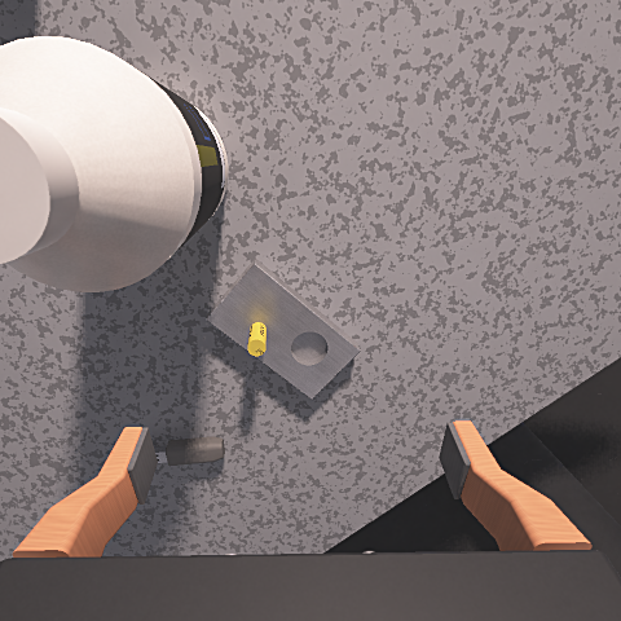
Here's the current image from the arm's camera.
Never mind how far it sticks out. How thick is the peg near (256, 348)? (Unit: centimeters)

About 0.9 cm.

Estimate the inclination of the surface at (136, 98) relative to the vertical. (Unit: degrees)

About 37°.

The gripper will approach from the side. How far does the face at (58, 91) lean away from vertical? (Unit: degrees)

About 37°.

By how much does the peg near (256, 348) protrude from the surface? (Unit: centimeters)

About 2.3 cm.

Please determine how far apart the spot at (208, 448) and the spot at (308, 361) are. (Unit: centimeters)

About 8.3 cm.

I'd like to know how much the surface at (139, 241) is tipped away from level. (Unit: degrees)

About 53°.

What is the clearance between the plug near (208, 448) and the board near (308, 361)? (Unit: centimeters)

About 6.1 cm.

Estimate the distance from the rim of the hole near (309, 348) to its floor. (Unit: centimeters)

About 0.7 cm.

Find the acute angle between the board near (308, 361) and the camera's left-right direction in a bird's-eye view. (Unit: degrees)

About 42°.

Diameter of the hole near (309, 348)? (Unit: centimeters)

About 2.1 cm.

